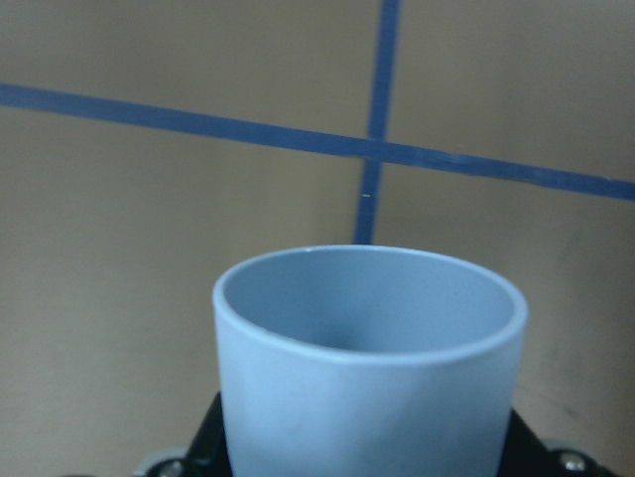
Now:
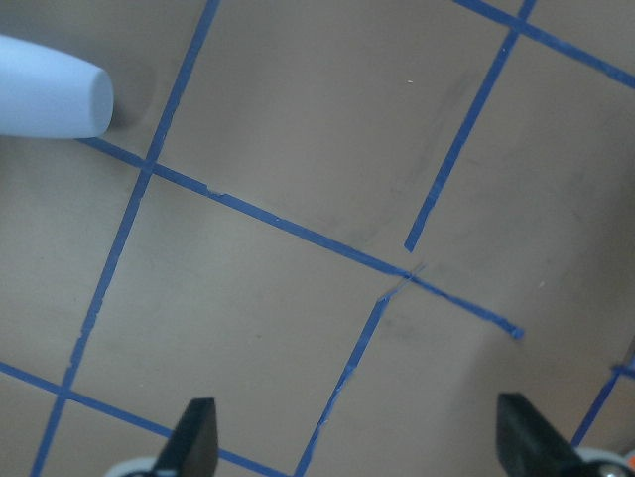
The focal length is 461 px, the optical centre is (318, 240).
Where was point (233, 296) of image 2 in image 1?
out of view
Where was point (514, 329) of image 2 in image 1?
out of view
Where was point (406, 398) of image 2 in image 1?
out of view
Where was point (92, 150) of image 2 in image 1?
out of view
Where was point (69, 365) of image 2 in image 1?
out of view
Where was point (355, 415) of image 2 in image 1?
out of view
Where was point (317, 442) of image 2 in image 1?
out of view
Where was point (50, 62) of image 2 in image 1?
out of view
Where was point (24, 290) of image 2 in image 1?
out of view
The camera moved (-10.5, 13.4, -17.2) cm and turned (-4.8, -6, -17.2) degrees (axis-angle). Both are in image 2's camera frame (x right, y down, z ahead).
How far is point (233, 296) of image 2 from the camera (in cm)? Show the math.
In image 1: out of view, so can't triangulate
Estimated depth ≈ 42.9 cm
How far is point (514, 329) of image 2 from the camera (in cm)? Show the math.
In image 1: out of view, so can't triangulate
Estimated depth ≈ 43.4 cm
